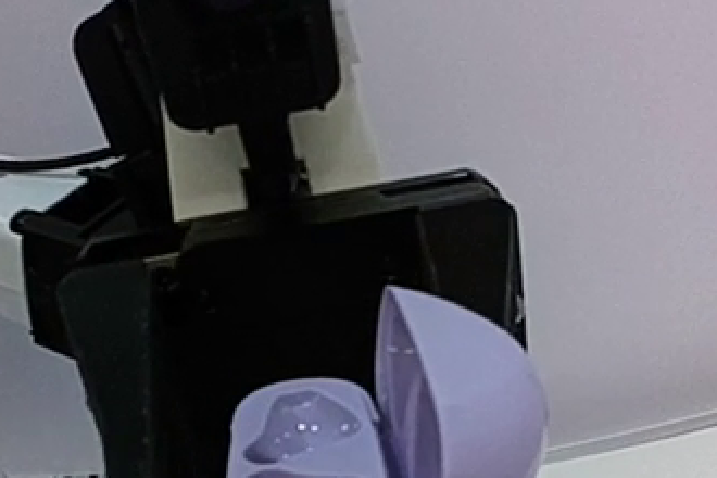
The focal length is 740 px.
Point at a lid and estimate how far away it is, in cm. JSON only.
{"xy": [463, 405], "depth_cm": 8.2}
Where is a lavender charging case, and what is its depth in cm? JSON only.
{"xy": [333, 466], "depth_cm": 8.9}
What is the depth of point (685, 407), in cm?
74.1
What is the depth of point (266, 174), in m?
0.213
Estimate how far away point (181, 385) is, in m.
0.162
